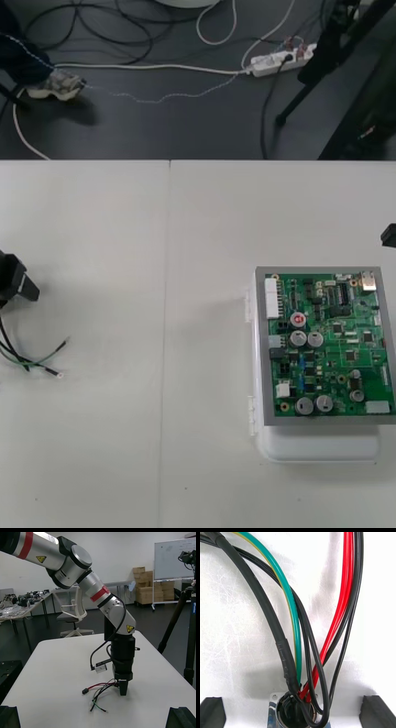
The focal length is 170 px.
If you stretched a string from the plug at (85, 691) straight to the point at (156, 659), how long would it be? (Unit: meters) 0.40
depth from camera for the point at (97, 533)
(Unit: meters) 4.56
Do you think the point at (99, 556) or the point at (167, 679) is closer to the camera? point at (167, 679)
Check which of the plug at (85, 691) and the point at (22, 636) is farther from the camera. point at (22, 636)
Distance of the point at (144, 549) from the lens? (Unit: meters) 4.75
